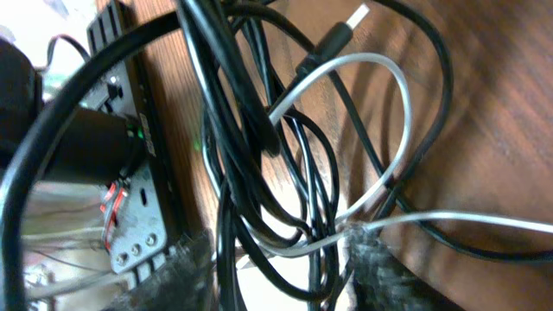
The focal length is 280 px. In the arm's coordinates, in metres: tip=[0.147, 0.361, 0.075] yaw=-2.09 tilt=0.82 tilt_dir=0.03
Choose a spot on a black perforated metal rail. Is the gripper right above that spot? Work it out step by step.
Black perforated metal rail: at (131, 76)
Where the gripper would land: (328, 247)
Offset right in the picture ≈ -0.193 m
Offset up in the picture ≈ 0.152 m
Picture right, in the arm's axes = (cos(yaw), sin(yaw)) = (cos(-2.09), sin(-2.09)) = (-0.496, -0.868)
Picture up, in the arm's axes = (-sin(yaw), cos(yaw)) = (0.868, -0.496)
Move = offset right × picture right + offset up × picture up = -0.193 × (-0.496, -0.868) + 0.152 × (0.868, -0.496) = (0.228, 0.092) m
New position = tip + move = (0.147, 0.361) + (0.228, 0.092) = (0.375, 0.453) m
Distance to move = √(0.228² + 0.092²) = 0.246 m
Lined up (within 0.02 m)? 0.246 ≥ 0.02, so no
